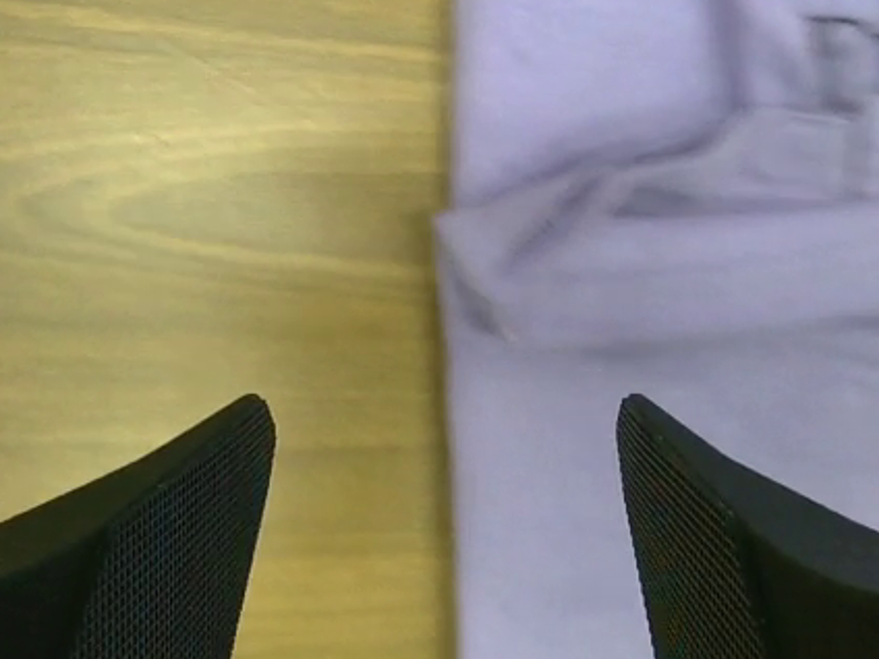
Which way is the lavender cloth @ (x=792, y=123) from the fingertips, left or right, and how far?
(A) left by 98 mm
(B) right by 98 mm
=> B
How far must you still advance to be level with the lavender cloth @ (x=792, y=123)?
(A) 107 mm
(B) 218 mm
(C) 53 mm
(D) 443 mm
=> A
